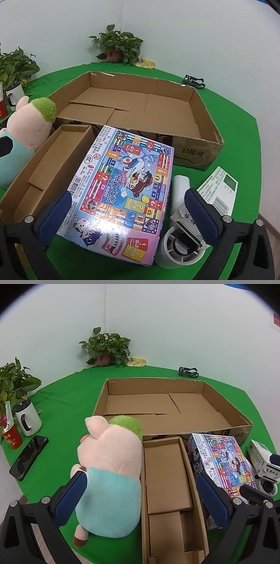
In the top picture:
Query: What is the depth separation between the spot at [215, 73] and the spot at [177, 66], the farther of the two in centimeters? No need to be exact. Return JSON.
Result: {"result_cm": 18}
Query: The spot at [99, 42] closer than the spot at [200, 53]? Return JSON.
Result: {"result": false}
Query: Less than 38 cm from the camera: is that where the spot at [193, 65] is? Return JSON.
Result: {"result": false}
Query: Is the camera more than 60 cm away from the spot at [57, 50]? Return JSON.
Result: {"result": true}
Query: Depth to the spot at [177, 50], please. (in centimeters) No need to be exact. Return JSON.
Result: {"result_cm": 96}
Query: Q: distance between the spot at [177, 50] and the spot at [215, 73] in centimeters? No need to be exact. Return JSON.
Result: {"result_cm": 37}
Query: Checking: how far is the spot at [99, 42] from the spot at [200, 53] in centimeters? No need to be exact. Return JSON.
Result: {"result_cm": 89}
